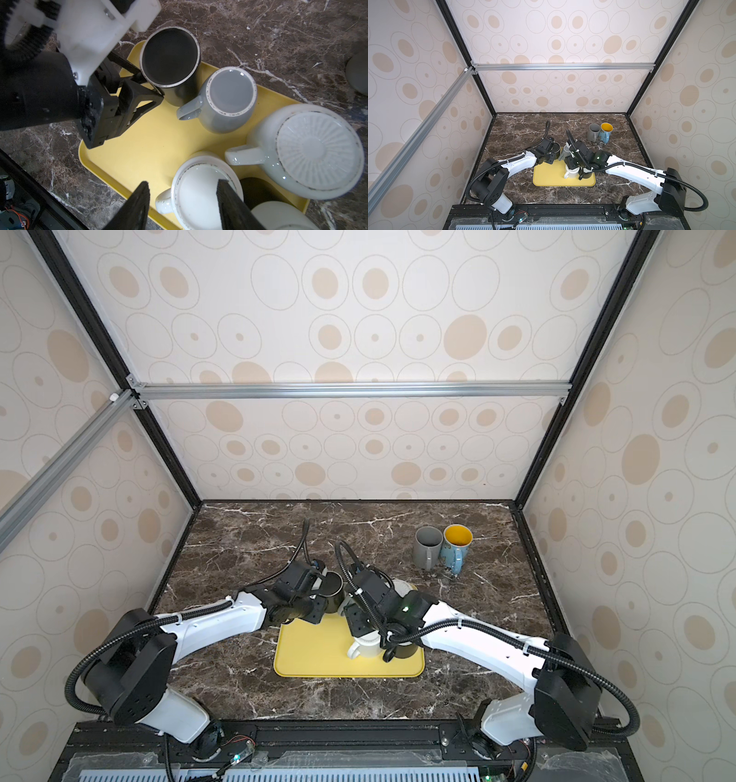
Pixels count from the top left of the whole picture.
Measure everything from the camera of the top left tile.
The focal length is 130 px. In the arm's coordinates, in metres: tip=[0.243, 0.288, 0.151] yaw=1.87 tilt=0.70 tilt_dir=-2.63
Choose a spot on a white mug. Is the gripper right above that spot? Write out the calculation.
White mug: pixel (198, 198)
Going straight down, the gripper lands at: (190, 171)
Offset right in the picture ~ 0.008 m
Offset up in the picture ~ -0.028 m
Picture right, in the arm's axes = (cos(yaw), sin(yaw)) = (cos(1.87), sin(1.87)) = (-0.295, 0.956)
Picture up, in the arm's axes = (-sin(yaw), cos(yaw)) = (-0.956, -0.295)
Move = offset right * picture right + offset up * picture up = 0.008 * (-0.295, 0.956) + (-0.028) * (-0.956, -0.295) = (0.024, 0.016) m
New position = tip + move = (0.243, 0.288) + (0.024, 0.016) = (0.267, 0.304) m
Distance to move = sqrt(0.024**2 + 0.016**2) = 0.029 m
Lined up (within 0.02 m)? 0.029 >= 0.02, so no
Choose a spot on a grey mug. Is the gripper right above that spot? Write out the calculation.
Grey mug: pixel (231, 95)
Going straight down, the gripper lands at: (190, 171)
Offset right in the picture ~ 0.046 m
Offset up in the picture ~ 0.076 m
Picture right, in the arm's axes = (cos(yaw), sin(yaw)) = (cos(1.87), sin(1.87)) = (-0.295, 0.956)
Picture up, in the arm's axes = (-sin(yaw), cos(yaw)) = (-0.956, -0.295)
Move = offset right * picture right + offset up * picture up = 0.046 * (-0.295, 0.956) + 0.076 * (-0.956, -0.295) = (-0.086, 0.022) m
New position = tip + move = (0.243, 0.288) + (-0.086, 0.022) = (0.157, 0.310) m
Distance to move = sqrt((-0.086)**2 + 0.022**2) = 0.089 m
Lined up (within 0.02 m)? 0.089 >= 0.02, so no
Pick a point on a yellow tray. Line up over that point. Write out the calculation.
Yellow tray: pixel (155, 143)
Going straight down, the gripper lands at: (190, 171)
Offset right in the picture ~ -0.076 m
Offset up in the picture ~ 0.030 m
Picture right, in the arm's axes = (cos(yaw), sin(yaw)) = (cos(1.87), sin(1.87)) = (-0.295, 0.956)
Picture up, in the arm's axes = (-sin(yaw), cos(yaw)) = (-0.956, -0.295)
Move = offset right * picture right + offset up * picture up = -0.076 * (-0.295, 0.956) + 0.030 * (-0.956, -0.295) = (-0.006, -0.082) m
New position = tip + move = (0.243, 0.288) + (-0.006, -0.082) = (0.237, 0.206) m
Distance to move = sqrt((-0.006)**2 + (-0.082)**2) = 0.082 m
Already lined up (within 0.02 m)? 0.082 >= 0.02, so no
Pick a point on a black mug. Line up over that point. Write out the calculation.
Black mug: pixel (169, 58)
Going straight down, the gripper lands at: (190, 171)
Offset right in the picture ~ -0.024 m
Offset up in the picture ~ 0.128 m
Picture right, in the arm's axes = (cos(yaw), sin(yaw)) = (cos(1.87), sin(1.87)) = (-0.295, 0.956)
Picture up, in the arm's axes = (-sin(yaw), cos(yaw)) = (-0.956, -0.295)
Move = offset right * picture right + offset up * picture up = -0.024 * (-0.295, 0.956) + 0.128 * (-0.956, -0.295) = (-0.115, -0.061) m
New position = tip + move = (0.243, 0.288) + (-0.115, -0.061) = (0.128, 0.227) m
Distance to move = sqrt((-0.115)**2 + (-0.061)**2) = 0.130 m
Already lined up (within 0.02 m)? 0.130 >= 0.02, so no
